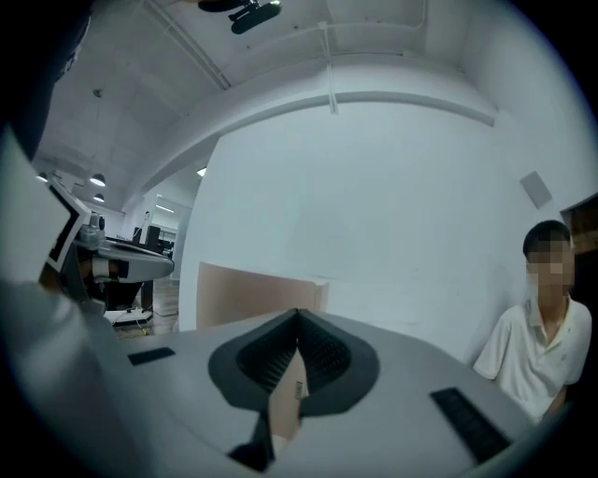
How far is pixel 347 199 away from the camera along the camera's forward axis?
571 mm

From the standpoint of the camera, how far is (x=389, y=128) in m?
0.566

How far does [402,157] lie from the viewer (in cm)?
52.3

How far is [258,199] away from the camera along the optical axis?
28.37 inches

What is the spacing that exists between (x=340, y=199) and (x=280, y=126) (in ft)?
2.334

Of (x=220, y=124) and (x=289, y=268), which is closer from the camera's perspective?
(x=289, y=268)

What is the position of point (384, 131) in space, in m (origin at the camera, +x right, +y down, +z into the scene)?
(0.447, -0.579, 0.572)

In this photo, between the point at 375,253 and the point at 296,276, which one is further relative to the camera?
the point at 296,276

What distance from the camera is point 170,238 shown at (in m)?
3.673

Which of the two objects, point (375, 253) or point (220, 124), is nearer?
point (375, 253)

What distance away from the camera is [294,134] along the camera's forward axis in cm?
74.2

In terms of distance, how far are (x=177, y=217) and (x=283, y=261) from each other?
203.89 inches

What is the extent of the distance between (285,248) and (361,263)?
0.322 m

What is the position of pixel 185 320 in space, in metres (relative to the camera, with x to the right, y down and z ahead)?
(-0.828, 0.585, 0.754)

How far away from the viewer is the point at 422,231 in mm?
450

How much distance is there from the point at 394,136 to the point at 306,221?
651 mm

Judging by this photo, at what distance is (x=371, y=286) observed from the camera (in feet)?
1.568

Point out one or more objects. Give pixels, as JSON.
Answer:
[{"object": "cardboard panel", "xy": [252, 294]}]
